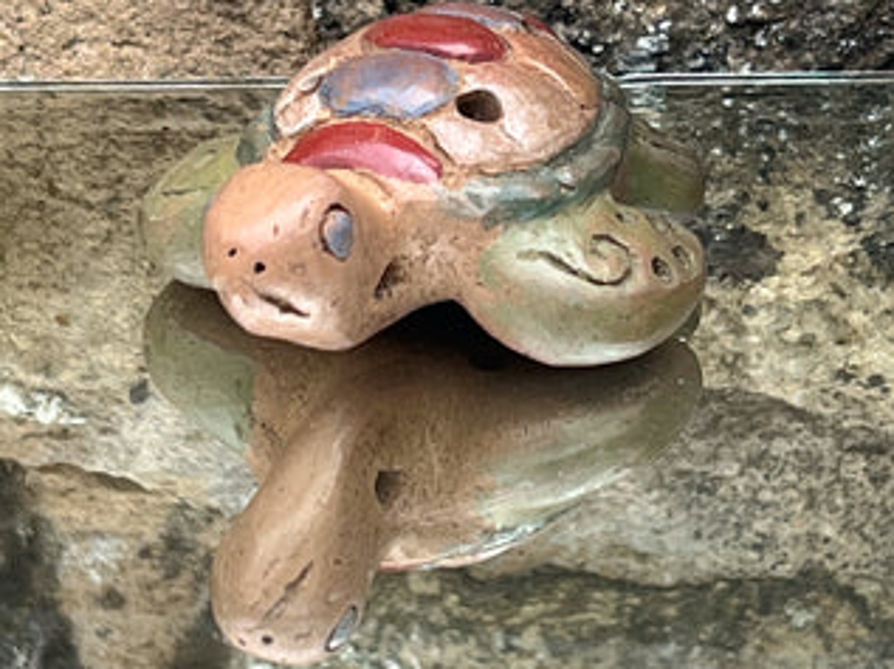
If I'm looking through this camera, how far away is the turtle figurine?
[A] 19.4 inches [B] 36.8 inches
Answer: [A] 19.4 inches
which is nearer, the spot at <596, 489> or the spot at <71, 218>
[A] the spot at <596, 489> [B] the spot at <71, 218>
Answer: [A] the spot at <596, 489>
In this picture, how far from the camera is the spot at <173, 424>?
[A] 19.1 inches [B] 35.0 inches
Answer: [A] 19.1 inches
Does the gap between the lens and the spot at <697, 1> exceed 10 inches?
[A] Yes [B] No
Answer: [A] Yes
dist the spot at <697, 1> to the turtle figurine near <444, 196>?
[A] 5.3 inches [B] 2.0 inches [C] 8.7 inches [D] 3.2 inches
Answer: [A] 5.3 inches
